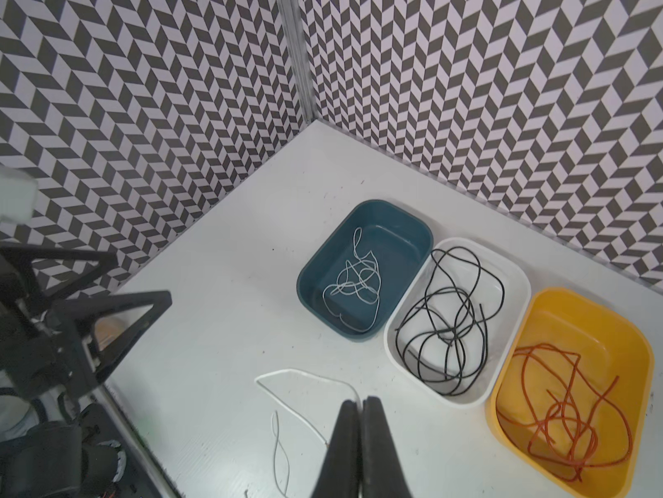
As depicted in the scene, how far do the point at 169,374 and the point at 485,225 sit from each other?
67.6cm

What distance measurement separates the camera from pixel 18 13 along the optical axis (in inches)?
15.00

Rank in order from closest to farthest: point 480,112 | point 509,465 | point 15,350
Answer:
point 15,350
point 509,465
point 480,112

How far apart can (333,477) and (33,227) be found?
25.83 inches

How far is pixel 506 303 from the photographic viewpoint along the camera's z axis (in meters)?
0.461

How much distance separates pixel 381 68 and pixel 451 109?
166 millimetres

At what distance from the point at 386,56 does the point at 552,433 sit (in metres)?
0.655

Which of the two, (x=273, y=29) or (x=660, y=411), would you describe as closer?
(x=660, y=411)

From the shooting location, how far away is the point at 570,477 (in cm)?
34.4

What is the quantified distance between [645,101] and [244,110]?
69.6 centimetres

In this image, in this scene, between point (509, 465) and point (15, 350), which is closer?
point (15, 350)

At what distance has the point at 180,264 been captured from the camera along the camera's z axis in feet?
2.047

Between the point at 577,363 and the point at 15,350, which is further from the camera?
the point at 577,363

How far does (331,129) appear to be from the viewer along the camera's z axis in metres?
0.808

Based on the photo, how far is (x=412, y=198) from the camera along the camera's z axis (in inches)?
25.18

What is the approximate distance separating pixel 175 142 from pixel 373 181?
432mm

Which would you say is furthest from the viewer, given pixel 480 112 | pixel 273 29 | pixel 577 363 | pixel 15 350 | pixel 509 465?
pixel 273 29

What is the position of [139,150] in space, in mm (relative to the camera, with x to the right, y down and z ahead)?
(-360, -174, 548)

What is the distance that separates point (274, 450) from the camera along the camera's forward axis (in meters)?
0.420

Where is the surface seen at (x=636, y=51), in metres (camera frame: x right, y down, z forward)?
(0.368, -0.225, 0.319)

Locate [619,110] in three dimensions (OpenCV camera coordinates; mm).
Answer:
(396, -179, 364)

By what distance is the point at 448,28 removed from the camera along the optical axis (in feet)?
1.455

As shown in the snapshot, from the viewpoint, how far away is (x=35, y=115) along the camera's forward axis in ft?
1.418
